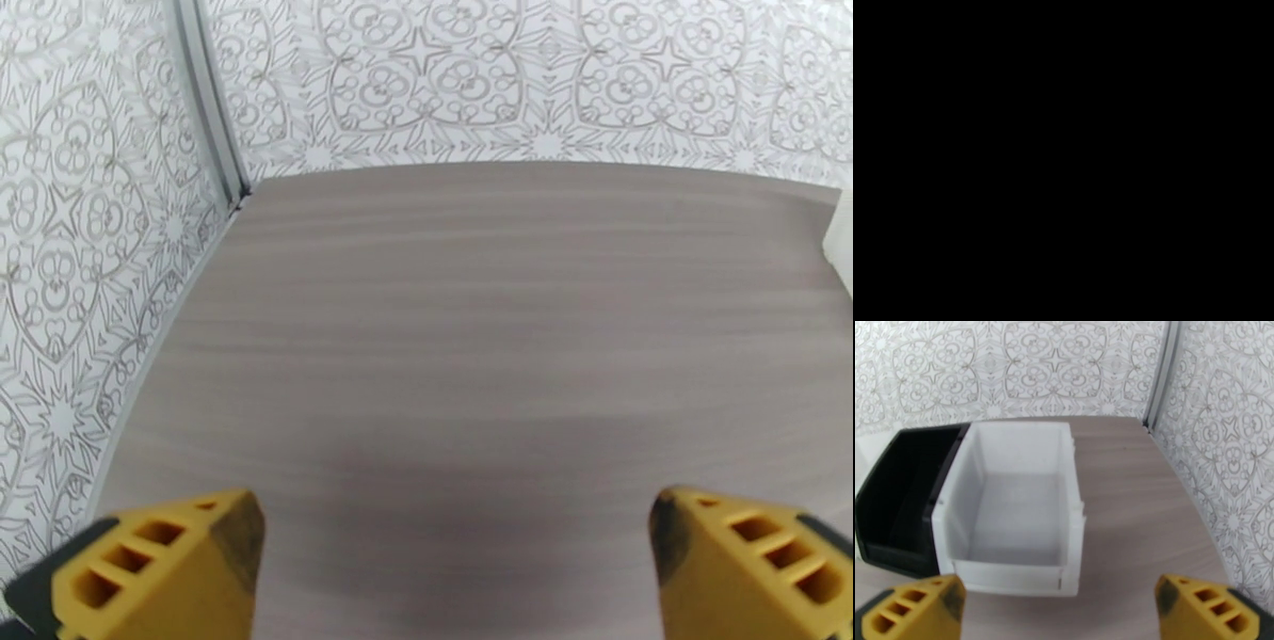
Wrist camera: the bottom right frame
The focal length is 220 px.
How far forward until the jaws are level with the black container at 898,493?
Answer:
~0.139 m
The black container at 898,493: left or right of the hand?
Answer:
Left
